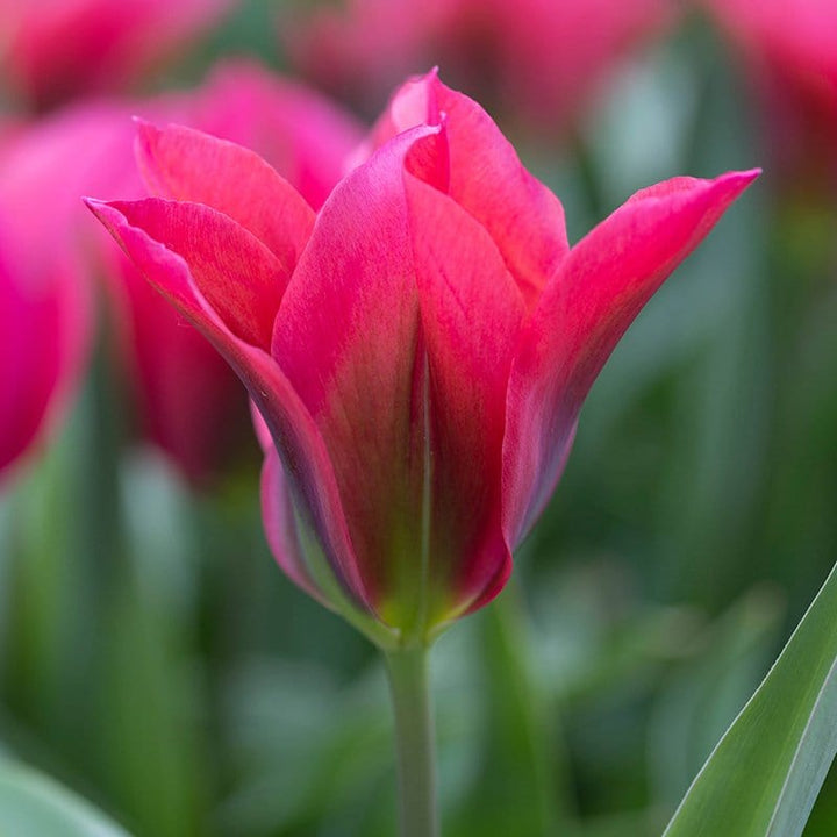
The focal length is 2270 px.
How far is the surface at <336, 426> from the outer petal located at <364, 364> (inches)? 0.4 inches.
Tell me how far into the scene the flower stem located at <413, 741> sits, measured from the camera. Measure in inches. 12.3 inches.
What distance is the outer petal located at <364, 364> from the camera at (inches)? 11.5 inches.
